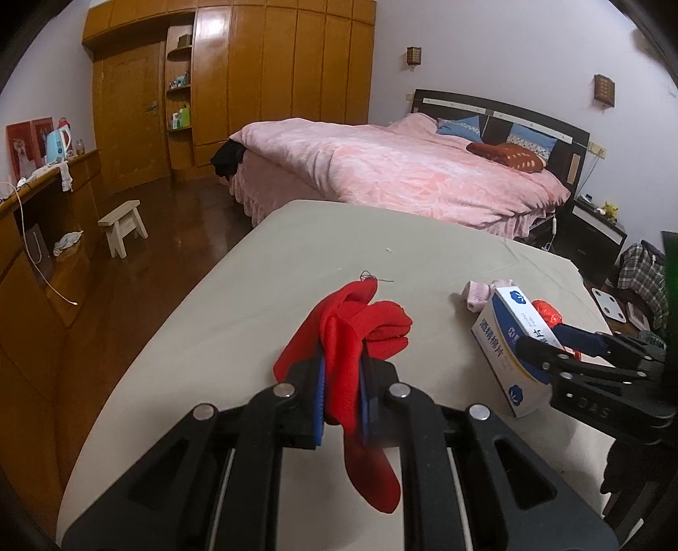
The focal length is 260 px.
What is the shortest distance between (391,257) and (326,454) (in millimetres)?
248

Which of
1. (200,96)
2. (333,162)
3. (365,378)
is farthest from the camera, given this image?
(200,96)

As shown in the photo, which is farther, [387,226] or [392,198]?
[392,198]

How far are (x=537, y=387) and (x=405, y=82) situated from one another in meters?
3.451

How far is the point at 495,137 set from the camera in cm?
174.8

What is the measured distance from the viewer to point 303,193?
0.785 meters

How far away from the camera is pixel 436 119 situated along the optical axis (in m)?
2.222

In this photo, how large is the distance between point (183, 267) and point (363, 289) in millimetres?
1329

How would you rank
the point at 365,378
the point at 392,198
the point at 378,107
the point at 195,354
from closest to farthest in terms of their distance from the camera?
the point at 365,378, the point at 195,354, the point at 392,198, the point at 378,107

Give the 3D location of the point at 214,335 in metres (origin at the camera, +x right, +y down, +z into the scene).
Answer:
(-0.113, 0.051, 0.211)

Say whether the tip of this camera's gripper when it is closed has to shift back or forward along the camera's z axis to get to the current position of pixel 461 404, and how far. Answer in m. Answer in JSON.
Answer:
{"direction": "forward", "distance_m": 0.038}

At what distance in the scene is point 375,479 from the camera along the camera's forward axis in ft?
0.256

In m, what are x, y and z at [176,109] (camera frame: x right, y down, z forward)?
(-1.832, -1.877, 2.005)

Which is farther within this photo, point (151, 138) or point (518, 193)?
point (151, 138)

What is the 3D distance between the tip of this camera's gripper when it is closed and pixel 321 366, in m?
0.043

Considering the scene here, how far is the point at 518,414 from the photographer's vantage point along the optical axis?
152 millimetres

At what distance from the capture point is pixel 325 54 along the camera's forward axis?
2.338m

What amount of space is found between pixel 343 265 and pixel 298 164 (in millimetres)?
559

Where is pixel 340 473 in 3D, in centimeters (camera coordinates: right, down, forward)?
(0.0, 12.1, 12.9)

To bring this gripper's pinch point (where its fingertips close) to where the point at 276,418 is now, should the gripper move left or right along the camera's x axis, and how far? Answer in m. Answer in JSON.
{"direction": "left", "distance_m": 0.017}

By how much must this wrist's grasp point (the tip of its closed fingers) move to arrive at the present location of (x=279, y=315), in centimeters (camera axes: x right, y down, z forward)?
(-5.8, 0.0, 10.8)

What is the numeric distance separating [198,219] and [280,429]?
6.277 feet

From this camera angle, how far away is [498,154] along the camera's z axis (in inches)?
50.47

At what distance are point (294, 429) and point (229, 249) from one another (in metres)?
1.416

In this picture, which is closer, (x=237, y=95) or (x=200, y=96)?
(x=200, y=96)

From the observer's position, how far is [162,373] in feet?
0.561

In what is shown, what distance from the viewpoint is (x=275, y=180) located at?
966 mm
